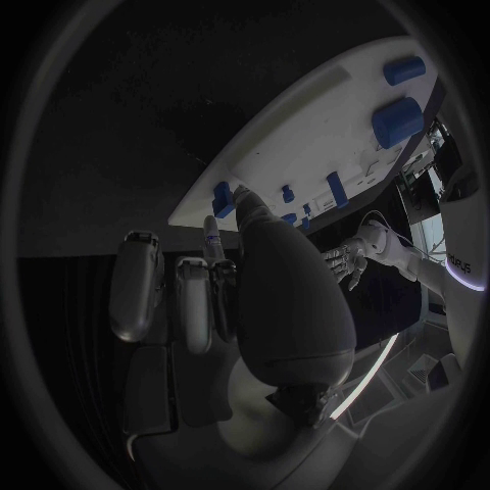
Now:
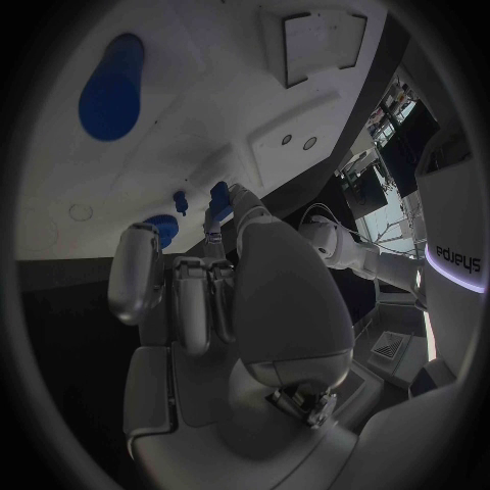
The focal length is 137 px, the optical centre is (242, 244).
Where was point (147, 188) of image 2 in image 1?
[299, 201]
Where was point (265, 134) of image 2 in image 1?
[351, 183]
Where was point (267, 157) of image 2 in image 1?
[349, 190]
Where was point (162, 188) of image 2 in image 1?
[303, 201]
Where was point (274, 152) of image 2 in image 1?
[352, 187]
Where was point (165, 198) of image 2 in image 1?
[300, 205]
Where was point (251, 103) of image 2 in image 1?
[349, 173]
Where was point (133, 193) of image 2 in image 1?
[293, 203]
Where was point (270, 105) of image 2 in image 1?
[355, 172]
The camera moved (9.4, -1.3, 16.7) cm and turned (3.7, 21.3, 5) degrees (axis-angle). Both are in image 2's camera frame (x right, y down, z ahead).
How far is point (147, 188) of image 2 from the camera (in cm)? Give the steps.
Same point in image 1: (299, 201)
Lens distortion: too large to triangulate
Estimated depth ≈ 10.4 cm
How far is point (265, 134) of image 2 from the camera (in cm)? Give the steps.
Same point in image 1: (351, 183)
Lens distortion: too large to triangulate
Estimated depth ≈ 11.3 cm
